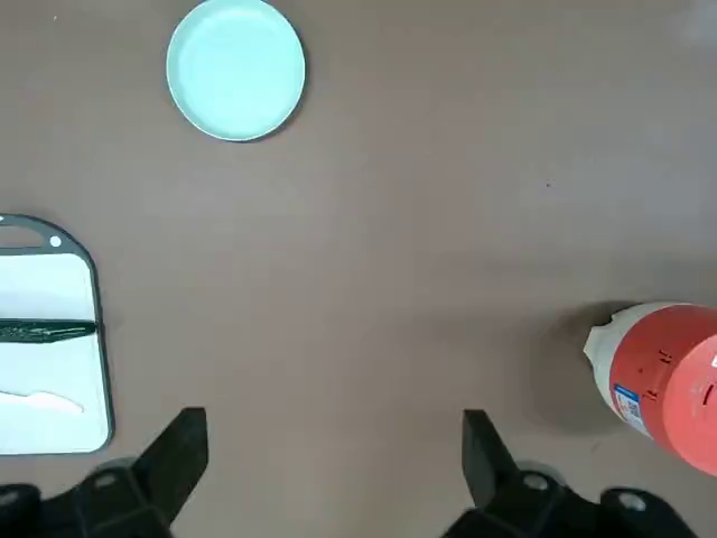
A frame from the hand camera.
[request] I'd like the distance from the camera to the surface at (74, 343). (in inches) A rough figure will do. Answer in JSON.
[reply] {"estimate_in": 25}
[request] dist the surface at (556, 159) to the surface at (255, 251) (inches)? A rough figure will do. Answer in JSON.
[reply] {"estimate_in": 17}
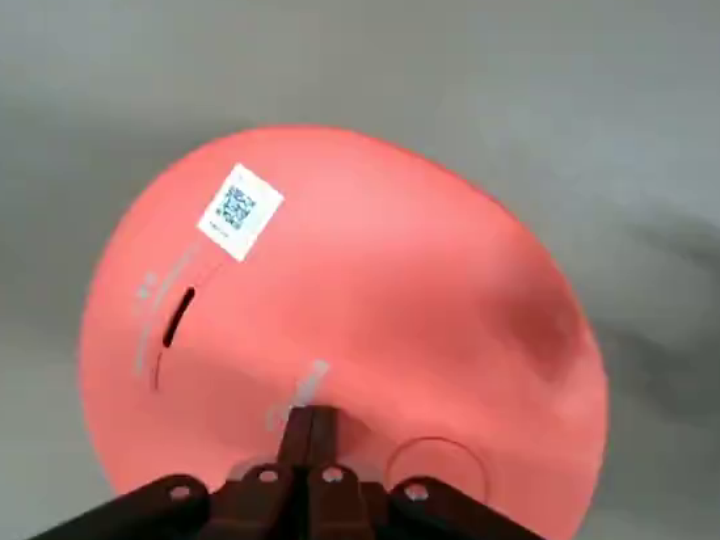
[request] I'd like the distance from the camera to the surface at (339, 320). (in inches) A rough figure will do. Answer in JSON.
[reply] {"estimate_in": 6}
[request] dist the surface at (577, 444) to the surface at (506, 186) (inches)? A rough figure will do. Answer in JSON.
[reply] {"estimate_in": 9}
